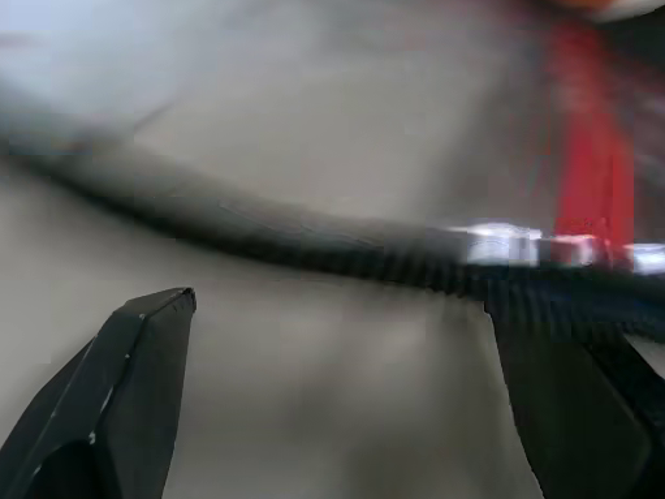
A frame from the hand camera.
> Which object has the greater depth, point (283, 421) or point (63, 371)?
Point (283, 421)
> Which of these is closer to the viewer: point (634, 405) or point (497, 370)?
Point (634, 405)
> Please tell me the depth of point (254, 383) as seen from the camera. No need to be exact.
Around 10 cm
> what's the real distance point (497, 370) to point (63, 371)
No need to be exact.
Around 8 cm
